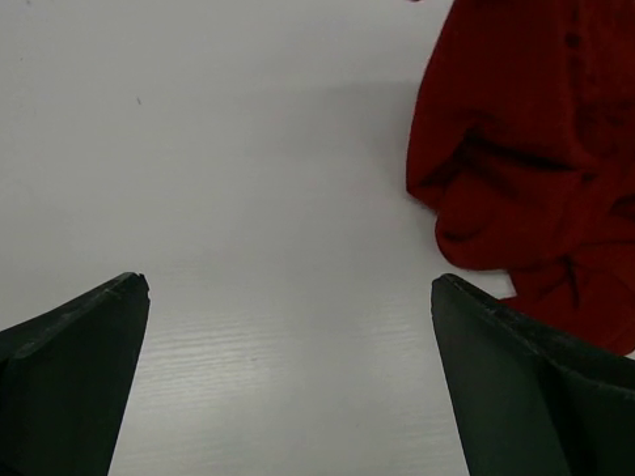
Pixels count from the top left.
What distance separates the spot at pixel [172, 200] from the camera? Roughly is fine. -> Roughly 15in.
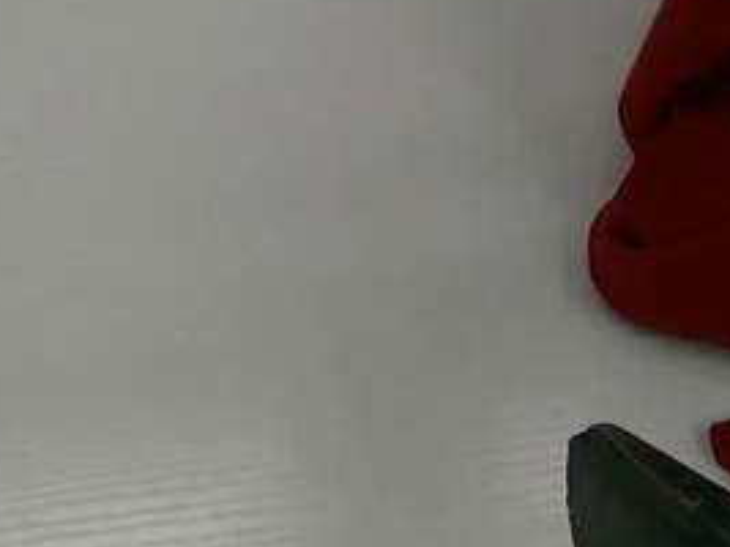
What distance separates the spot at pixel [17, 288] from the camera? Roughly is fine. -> Roughly 14in.
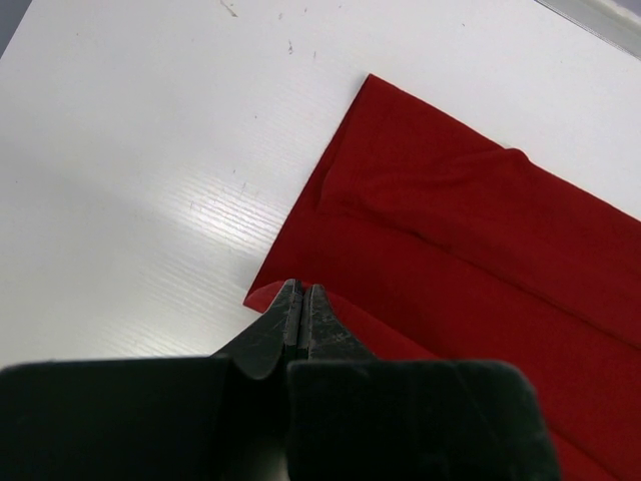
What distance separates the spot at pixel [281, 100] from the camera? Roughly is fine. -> Roughly 12in.
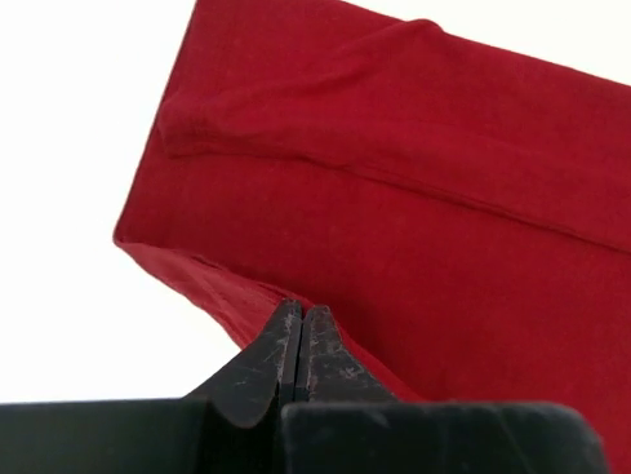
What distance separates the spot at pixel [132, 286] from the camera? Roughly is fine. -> Roughly 12in.
